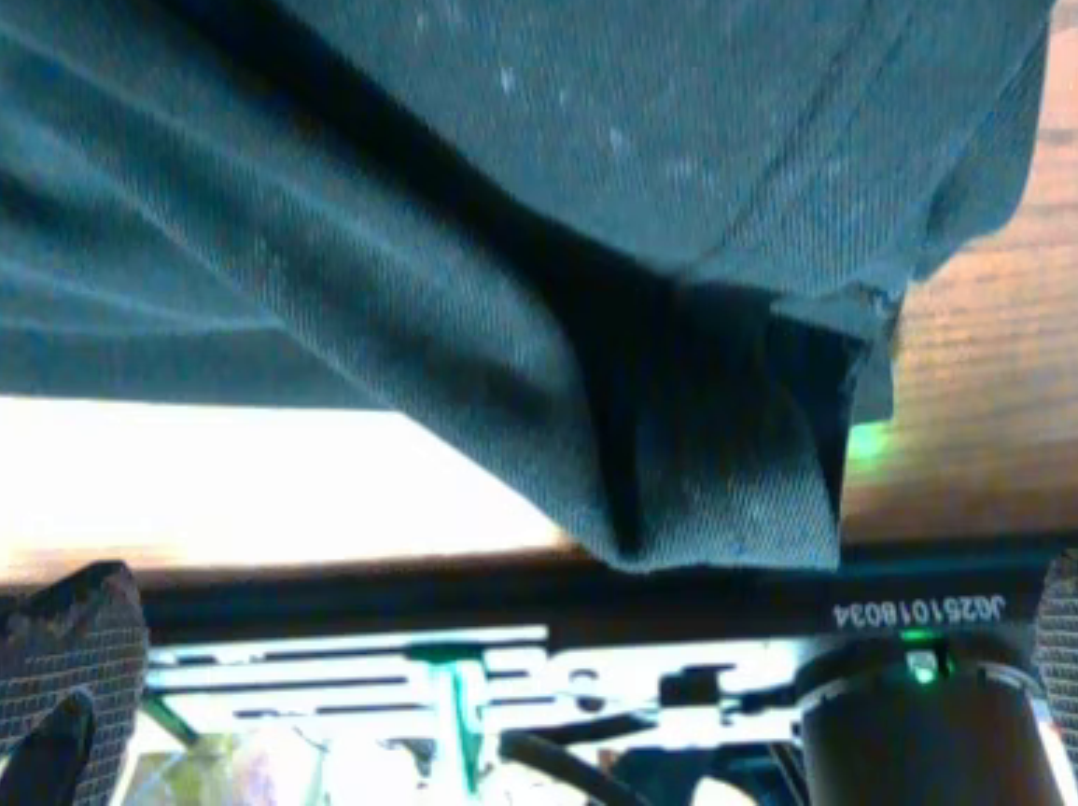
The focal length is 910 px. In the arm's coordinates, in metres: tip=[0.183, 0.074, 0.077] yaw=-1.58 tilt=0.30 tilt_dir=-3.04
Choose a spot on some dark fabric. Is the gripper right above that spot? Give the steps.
Dark fabric: pixel (474, 116)
Where the gripper would land: (571, 257)
Gap right in the picture ≈ -0.013 m
Gap up in the picture ≈ 0.027 m
Picture right, in the arm's axes = (cos(yaw), sin(yaw)) = (cos(-1.58), sin(-1.58)) = (-0.009, -1.000)
Picture up, in the arm's axes = (-sin(yaw), cos(yaw)) = (1.000, -0.009)
Move = gap right × picture right + gap up × picture up = -0.013 × (-0.009, -1.000) + 0.027 × (1.000, -0.009) = (0.027, 0.013) m
New position = tip + move = (0.183, 0.074) + (0.027, 0.013) = (0.210, 0.087) m
Length of the move = √(0.027² + 0.013²) = 0.030 m
Lined up (within 0.02 m)? 0.030 ≥ 0.02, so no
